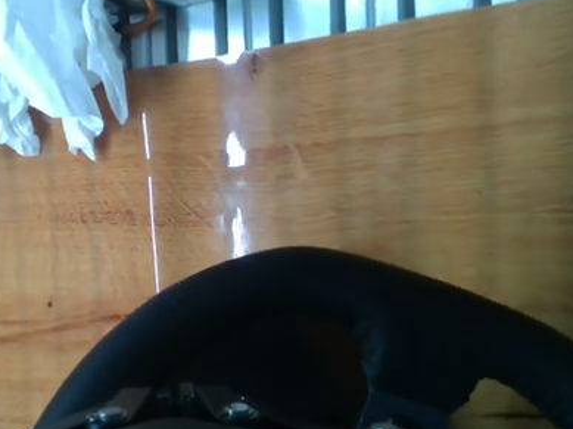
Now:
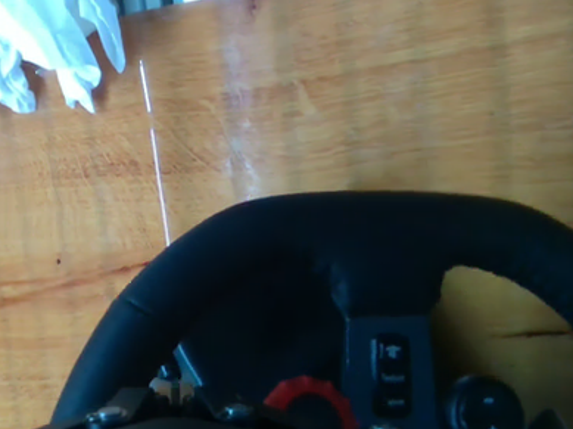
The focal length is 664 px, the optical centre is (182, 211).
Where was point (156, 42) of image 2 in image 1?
[159, 97]
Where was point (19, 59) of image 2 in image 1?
[26, 105]
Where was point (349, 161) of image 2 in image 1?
[339, 227]
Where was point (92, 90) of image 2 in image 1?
[94, 139]
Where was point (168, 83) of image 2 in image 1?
[168, 137]
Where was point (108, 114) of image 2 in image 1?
[108, 162]
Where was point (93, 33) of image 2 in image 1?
[98, 85]
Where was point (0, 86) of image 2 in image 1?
[6, 129]
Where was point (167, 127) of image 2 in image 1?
[164, 180]
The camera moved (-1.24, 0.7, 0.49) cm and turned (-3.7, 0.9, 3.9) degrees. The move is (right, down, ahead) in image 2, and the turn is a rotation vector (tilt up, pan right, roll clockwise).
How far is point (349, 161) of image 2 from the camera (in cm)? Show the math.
Same point in image 1: (339, 227)
Lens distortion: small
With the camera's turn undone = (339, 227) rotated by (3.7, -0.9, -3.9) degrees = (327, 174)
Disparity in x = 327 - 349 = -22 px
Pixels from centre = 327 - 182 = 145 px
Depth = (focal length * move right - pixels from centre * move ahead) / disparity = (664 * (-1.24) - 145 * 0.49) / (-22) = (-823.36 - 71.05) / (-22) = -894.41 / (-22) = 40.7 cm
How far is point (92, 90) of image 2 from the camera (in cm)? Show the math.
Same point in image 1: (94, 139)
Lens distortion: small
With the camera's turn undone = (94, 139) rotated by (3.7, -0.9, -3.9) degrees = (76, 102)
Disparity in x = 76 - 92 = -16 px
Pixels from centre = 76 - 182 = -106 px
Depth = (focal length * move right - pixels from centre * move ahead) / disparity = (664 * (-1.24) - (-106) * 0.49) / (-16) = (-823.36 - (-51.94)) / (-16) = -771.42 / (-16) = 48.2 cm
